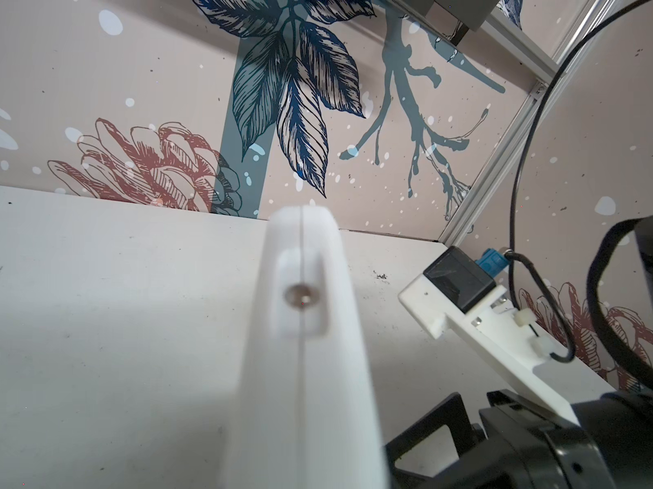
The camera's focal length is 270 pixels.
Of pixel (444, 85) and pixel (200, 323), the one with the larger depth is pixel (444, 85).
Pixel (444, 85) lies at a distance from pixel (286, 76) of about 331mm.
Pixel (200, 323) lies at a distance from pixel (471, 284) of about 241mm.
The estimated depth of pixel (286, 76) from the camera is 430mm.
Given pixel (531, 197) and pixel (437, 262), the farther one from the lens is pixel (531, 197).
Looking through the camera, pixel (471, 284) is about 163mm away.
